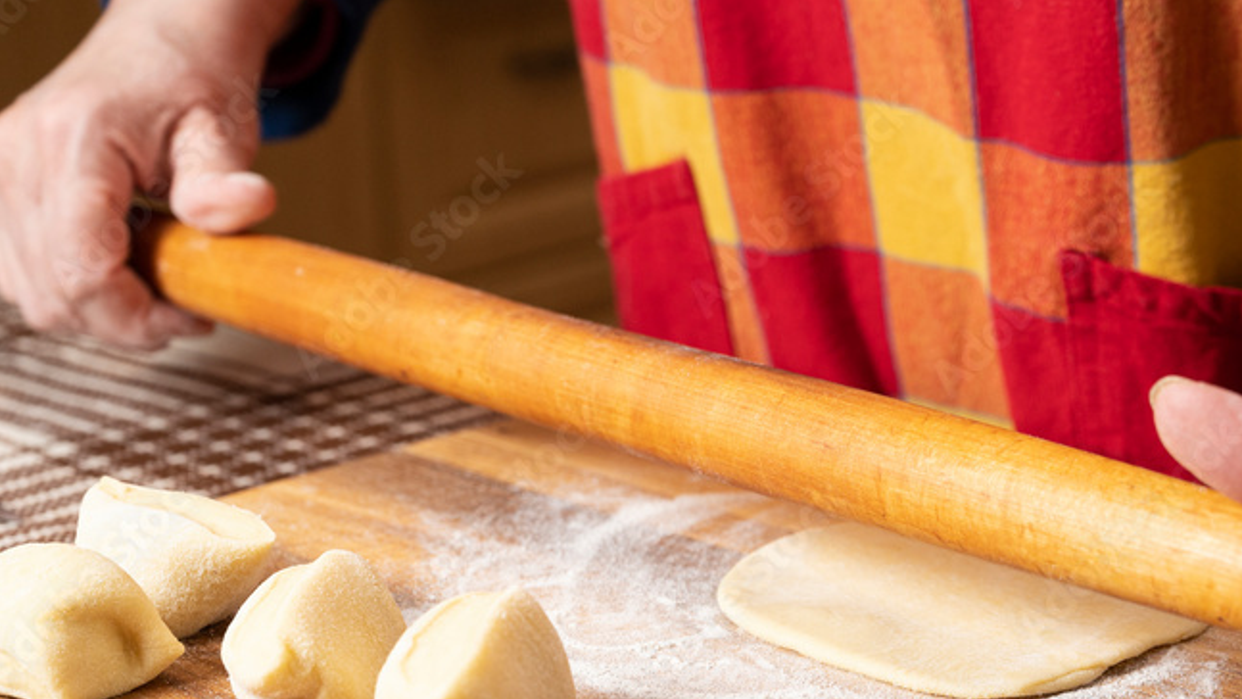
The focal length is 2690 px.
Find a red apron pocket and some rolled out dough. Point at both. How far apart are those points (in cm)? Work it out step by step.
Red apron pocket: at (1191, 348), depth ≈ 68.6 cm
Rolled out dough: at (933, 615), depth ≈ 62.1 cm
Offset across the image ≈ 9.4 cm
Depth offset = 68.6 - 62.1 = 6.5 cm
Straight-line distance = √(offset across the image² + depth offset²) = √(9.4² + 6.5²) = 11.4 cm
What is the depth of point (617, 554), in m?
0.664
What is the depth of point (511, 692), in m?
0.541
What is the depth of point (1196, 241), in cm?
69.4
